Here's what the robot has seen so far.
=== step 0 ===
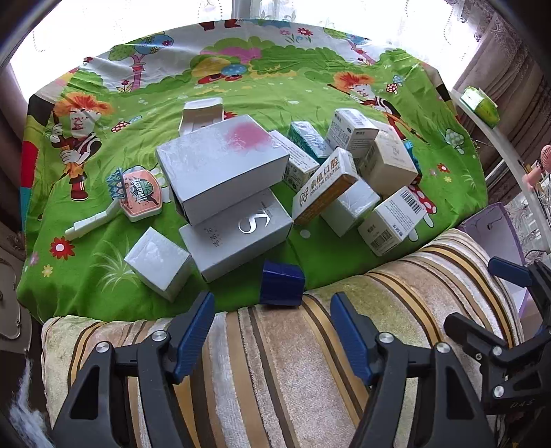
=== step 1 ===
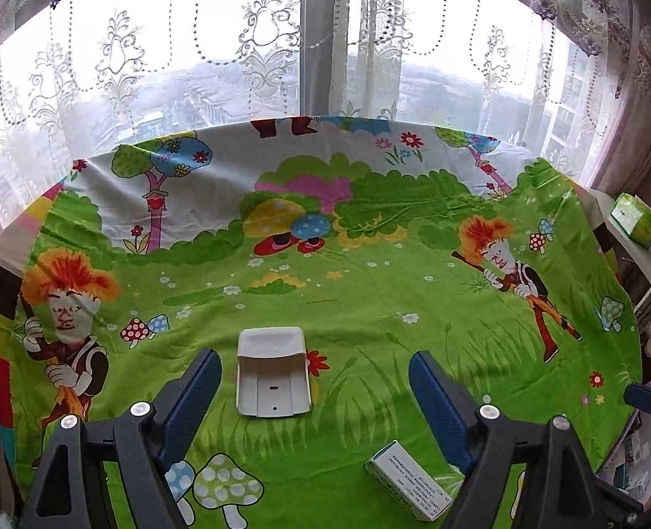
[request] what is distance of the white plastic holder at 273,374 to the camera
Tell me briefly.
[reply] I'd estimate 0.239m.
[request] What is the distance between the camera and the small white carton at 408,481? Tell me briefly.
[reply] It's about 0.151m away.
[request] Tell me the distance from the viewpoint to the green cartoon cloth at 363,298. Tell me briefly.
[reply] I'd say 0.320m.
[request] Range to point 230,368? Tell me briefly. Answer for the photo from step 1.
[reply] It's 0.245m away.
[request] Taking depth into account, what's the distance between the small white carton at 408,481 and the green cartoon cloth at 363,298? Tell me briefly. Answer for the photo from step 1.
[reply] I'd say 0.205m.
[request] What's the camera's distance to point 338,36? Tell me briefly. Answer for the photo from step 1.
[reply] 0.362m from the camera.
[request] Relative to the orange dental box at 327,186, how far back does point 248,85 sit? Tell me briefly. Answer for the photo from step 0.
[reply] Just about 0.185m.
